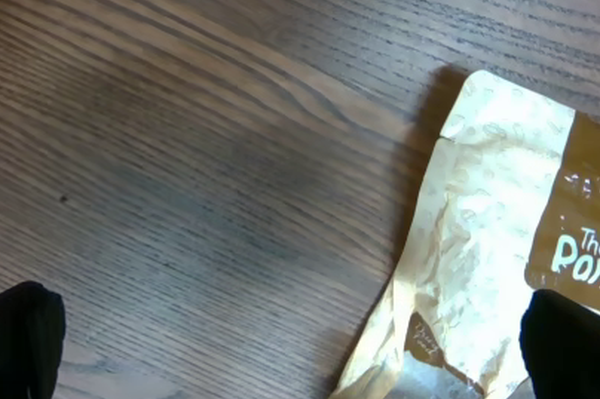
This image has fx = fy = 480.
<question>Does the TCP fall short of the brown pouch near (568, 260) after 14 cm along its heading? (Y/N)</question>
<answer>N</answer>
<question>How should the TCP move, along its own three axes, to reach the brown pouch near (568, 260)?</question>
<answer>right by 10.2 cm / down by 4.3 cm / forward by 6.6 cm</answer>
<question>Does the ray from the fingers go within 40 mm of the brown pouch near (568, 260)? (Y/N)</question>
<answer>N</answer>
